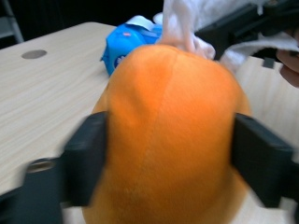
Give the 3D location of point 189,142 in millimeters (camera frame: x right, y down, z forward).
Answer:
(16, 12, 80)

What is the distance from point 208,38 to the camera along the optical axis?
124 mm

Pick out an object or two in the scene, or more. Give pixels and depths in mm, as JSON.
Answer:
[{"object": "ball", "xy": [171, 112], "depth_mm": 80}]

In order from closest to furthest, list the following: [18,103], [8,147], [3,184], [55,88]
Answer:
[3,184] < [8,147] < [18,103] < [55,88]

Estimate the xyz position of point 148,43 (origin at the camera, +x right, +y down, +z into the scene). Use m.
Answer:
(-0.002, -0.106, 0.313)

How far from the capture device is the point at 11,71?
0.371m

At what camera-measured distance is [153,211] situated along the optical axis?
0.079 meters

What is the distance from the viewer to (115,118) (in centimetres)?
8.7

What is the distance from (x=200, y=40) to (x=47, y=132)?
0.214 meters

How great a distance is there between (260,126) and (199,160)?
0.091 ft

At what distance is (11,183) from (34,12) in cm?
175.9

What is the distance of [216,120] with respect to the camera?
84mm

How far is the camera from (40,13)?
1512 mm

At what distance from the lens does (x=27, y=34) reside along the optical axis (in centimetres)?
173.9

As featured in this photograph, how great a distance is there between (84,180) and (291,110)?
1.052ft

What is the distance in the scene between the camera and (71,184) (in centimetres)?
6.5

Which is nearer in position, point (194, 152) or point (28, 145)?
point (194, 152)

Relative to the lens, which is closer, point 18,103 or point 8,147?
point 8,147
